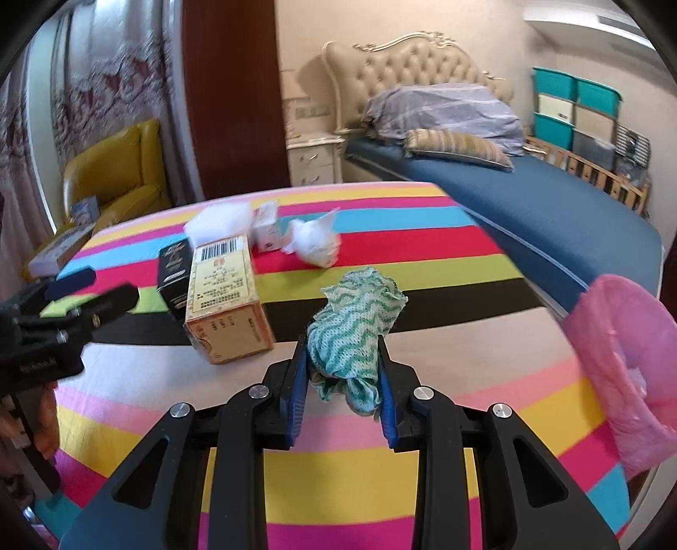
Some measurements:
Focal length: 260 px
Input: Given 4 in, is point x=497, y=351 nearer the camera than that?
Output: no
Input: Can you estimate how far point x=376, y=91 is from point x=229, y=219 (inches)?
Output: ~73.9 in
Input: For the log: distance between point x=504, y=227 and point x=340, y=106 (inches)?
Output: ~58.8 in
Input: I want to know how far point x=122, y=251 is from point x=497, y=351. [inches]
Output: ~21.2 in
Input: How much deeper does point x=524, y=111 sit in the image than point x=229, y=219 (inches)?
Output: ~70.1 in
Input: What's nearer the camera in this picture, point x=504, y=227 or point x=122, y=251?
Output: point x=122, y=251
